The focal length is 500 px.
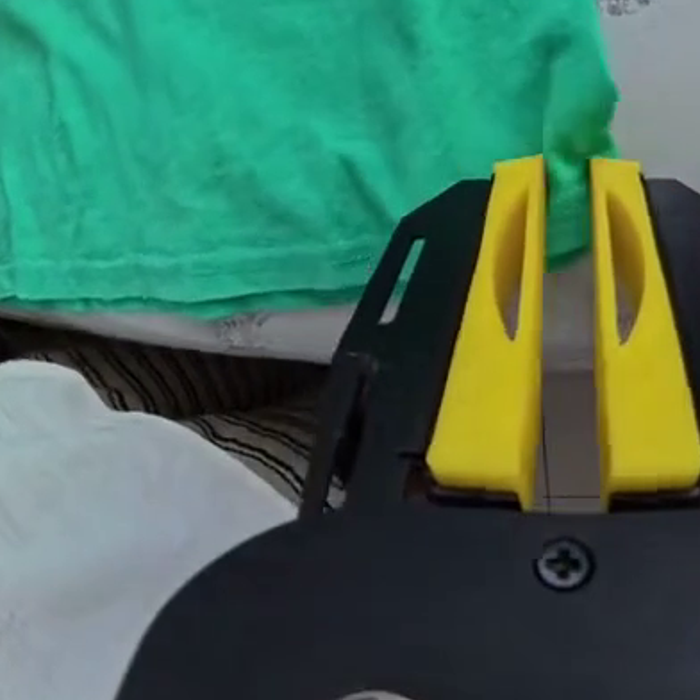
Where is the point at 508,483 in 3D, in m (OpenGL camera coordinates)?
(0.019, -0.018, -0.065)

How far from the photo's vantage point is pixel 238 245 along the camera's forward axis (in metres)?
0.217

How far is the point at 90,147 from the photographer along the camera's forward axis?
245 millimetres

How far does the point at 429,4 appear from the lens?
5.95 inches

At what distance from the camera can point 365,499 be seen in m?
0.070

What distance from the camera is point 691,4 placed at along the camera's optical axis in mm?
121

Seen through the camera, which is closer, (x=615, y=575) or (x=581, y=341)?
(x=615, y=575)

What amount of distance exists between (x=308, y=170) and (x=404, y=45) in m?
0.062

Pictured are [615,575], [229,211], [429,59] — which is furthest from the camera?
[229,211]

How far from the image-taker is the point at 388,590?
5.6cm

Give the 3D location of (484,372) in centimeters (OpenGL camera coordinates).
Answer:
(2.0, -0.4, -7.5)

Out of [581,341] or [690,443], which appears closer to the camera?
[690,443]

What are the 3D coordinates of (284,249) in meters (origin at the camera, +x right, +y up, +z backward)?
(-0.027, 0.039, -0.206)

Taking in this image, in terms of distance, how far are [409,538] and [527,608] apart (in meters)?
0.015

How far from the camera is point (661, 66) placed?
0.440 ft

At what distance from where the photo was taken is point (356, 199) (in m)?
0.187

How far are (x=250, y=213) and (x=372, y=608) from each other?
180 millimetres

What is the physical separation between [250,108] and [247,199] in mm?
38

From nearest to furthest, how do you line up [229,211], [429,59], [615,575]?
[615,575] < [429,59] < [229,211]

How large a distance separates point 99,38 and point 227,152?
11.6 centimetres

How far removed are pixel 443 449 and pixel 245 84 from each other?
0.611 feet

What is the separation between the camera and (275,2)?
18.4cm
